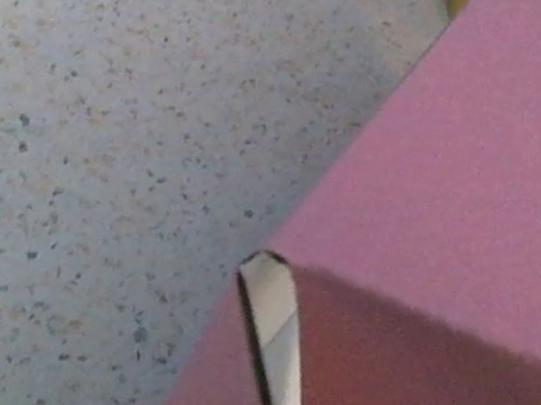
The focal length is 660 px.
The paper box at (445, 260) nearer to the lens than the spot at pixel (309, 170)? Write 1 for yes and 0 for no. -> 1
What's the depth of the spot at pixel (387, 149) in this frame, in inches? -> 2.6 inches.
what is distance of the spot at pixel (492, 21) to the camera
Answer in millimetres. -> 86 millimetres.
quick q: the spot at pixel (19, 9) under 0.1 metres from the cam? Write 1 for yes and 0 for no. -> 0
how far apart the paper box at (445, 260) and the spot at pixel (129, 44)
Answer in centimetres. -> 22.6 centimetres.
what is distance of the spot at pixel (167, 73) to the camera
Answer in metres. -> 0.259 metres.
